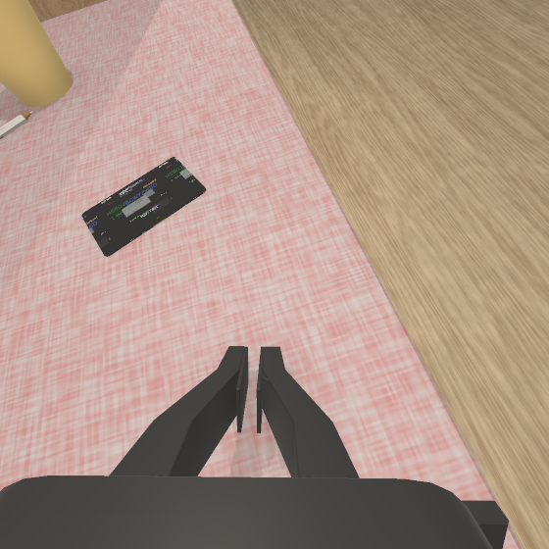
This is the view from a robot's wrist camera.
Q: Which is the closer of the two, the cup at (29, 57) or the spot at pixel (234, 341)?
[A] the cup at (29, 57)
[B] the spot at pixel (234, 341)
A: [B]
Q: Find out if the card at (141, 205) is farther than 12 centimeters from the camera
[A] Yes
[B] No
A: [A]
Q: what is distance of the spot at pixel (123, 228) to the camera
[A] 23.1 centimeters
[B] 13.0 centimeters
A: [A]
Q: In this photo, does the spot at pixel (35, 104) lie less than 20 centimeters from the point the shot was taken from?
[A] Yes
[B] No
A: [B]
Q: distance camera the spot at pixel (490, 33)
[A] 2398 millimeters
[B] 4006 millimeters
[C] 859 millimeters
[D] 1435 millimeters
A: [D]
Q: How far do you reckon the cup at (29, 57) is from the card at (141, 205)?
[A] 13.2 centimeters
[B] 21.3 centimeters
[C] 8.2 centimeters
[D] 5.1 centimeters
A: [B]
